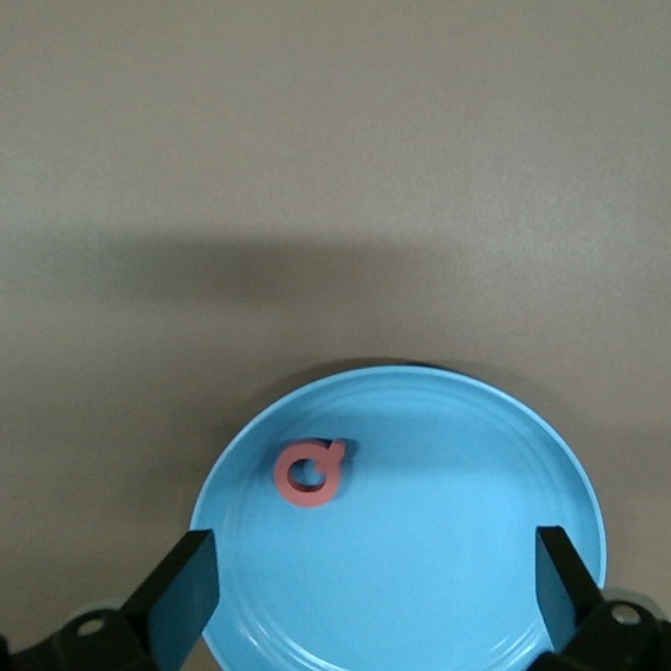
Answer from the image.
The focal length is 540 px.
(1) Tell me the distance from the viewpoint to the blue plate located at column 404, row 573. No need to be exact.
Solution: 0.27 m
(2) I'm the arm. In my wrist camera, how far is the blue plate located at column 404, row 573 above or below where I'm pointing? No need to be exact.
Solution: down 0.07 m
